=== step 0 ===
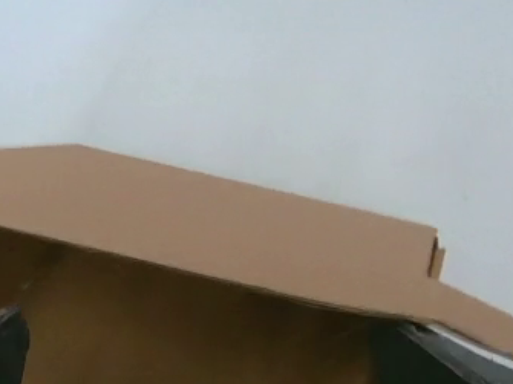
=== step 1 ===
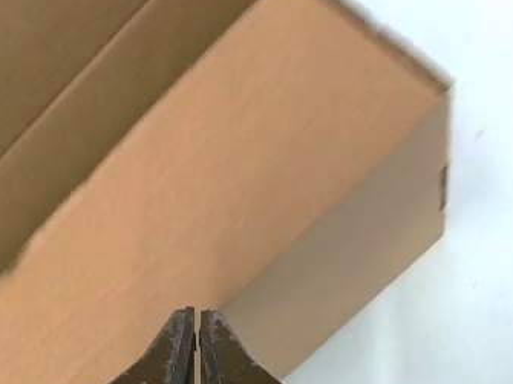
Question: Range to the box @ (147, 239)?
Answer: Roughly 7.1 inches.

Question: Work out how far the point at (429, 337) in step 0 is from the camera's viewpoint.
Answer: Roughly 4.9 inches.

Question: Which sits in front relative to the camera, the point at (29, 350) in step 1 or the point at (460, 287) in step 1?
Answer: The point at (29, 350) in step 1.

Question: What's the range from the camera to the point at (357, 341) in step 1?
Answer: Roughly 12.8 inches.

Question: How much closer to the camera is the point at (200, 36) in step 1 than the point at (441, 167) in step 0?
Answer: 9.4 inches.

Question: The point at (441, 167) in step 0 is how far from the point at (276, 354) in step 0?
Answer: Roughly 7.8 inches.

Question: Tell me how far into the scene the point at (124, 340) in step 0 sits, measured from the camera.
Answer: Roughly 14.4 inches.

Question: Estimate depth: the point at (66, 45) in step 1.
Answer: Roughly 8.0 inches.

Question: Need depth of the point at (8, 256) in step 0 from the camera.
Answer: Roughly 14.6 inches.

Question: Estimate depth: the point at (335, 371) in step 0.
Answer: Roughly 13.7 inches.

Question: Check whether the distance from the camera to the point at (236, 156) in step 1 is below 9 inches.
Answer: Yep.

